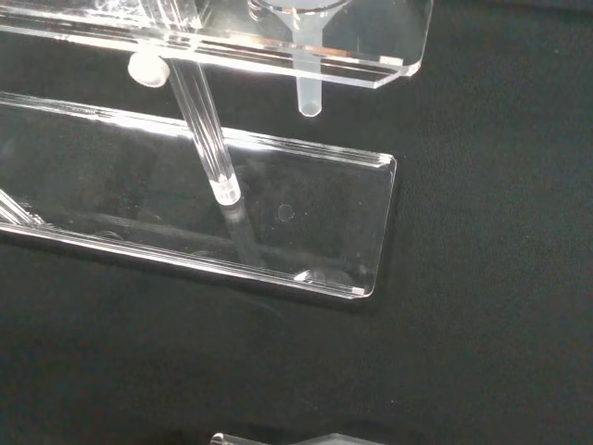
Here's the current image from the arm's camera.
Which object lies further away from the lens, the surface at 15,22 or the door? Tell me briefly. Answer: This photo doesn't show any door.
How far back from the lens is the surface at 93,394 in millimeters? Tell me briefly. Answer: 309mm or so.
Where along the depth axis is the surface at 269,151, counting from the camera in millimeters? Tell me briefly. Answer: About 370mm from the camera.
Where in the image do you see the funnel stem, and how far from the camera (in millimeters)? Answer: 308,88, 230mm
